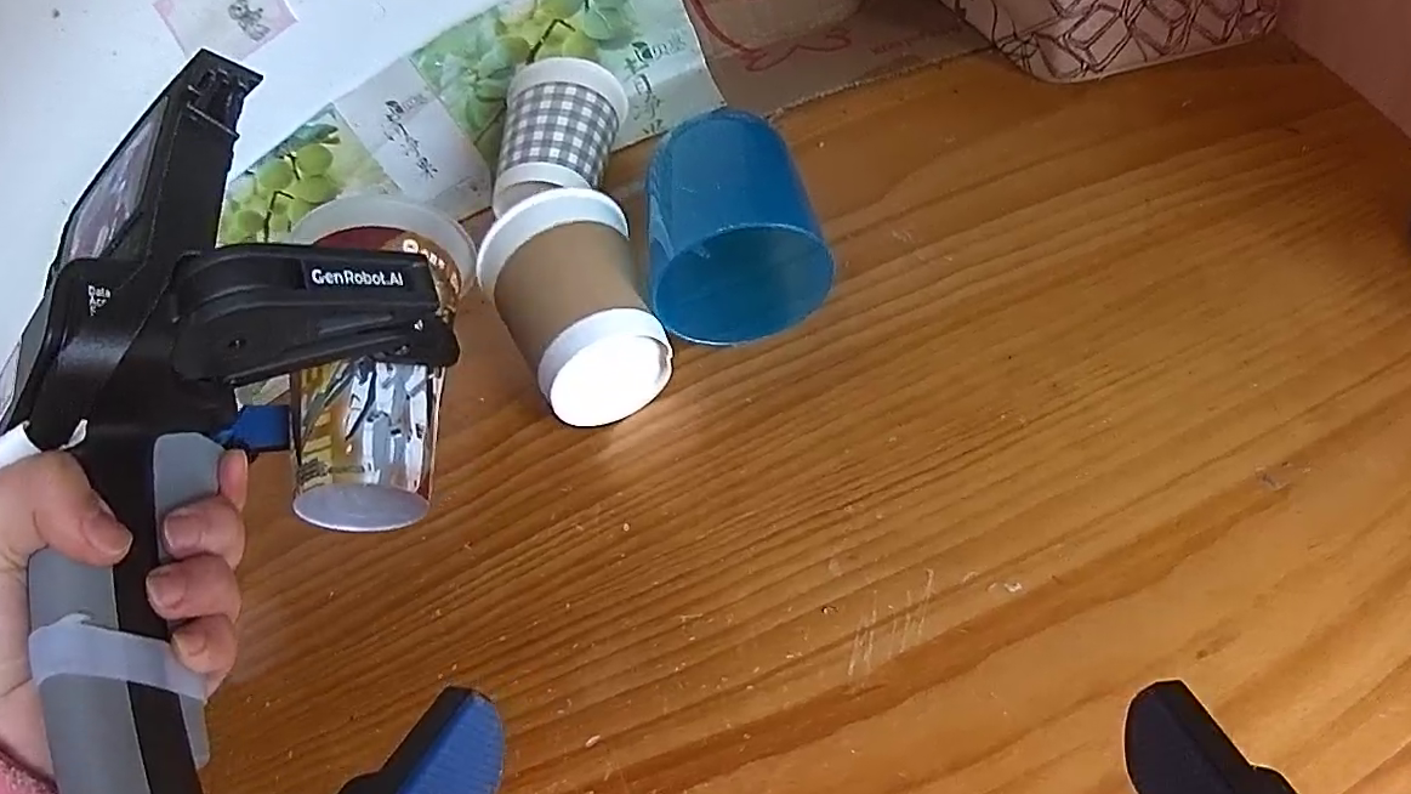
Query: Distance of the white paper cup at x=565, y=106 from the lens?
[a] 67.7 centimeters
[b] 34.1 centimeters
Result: [b] 34.1 centimeters
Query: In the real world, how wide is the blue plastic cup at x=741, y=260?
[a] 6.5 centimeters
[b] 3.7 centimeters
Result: [a] 6.5 centimeters
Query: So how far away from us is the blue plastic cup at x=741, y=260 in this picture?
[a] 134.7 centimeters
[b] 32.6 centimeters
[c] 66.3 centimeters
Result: [b] 32.6 centimeters
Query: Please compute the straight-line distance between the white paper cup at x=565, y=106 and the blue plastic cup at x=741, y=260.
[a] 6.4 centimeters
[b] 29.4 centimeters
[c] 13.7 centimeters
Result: [c] 13.7 centimeters
